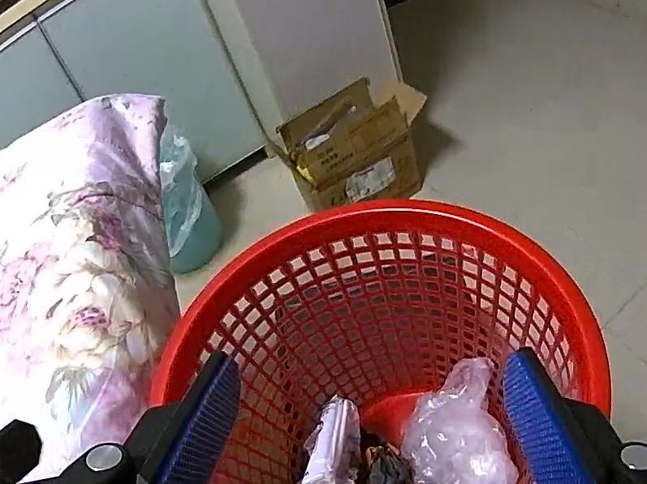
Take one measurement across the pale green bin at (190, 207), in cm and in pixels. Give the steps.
Real span ≈ 33.8 cm
Edges: (177, 128), (201, 267)
Apparent span = √((201 − 177)² + (267 − 128)²) = 141 px
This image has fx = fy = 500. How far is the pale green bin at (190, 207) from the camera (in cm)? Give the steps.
Distance from the camera = focal length × real span ÷ apparent span = 500 × 33.8 ÷ 141 = 119.9 cm
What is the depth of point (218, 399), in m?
0.100
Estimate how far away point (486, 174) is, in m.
1.206
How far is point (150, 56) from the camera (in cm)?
107.9
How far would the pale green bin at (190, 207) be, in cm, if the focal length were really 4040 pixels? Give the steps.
Distance from the camera = focal length × real span ÷ apparent span = 4040 × 33.8 ÷ 141 = 968.5 cm
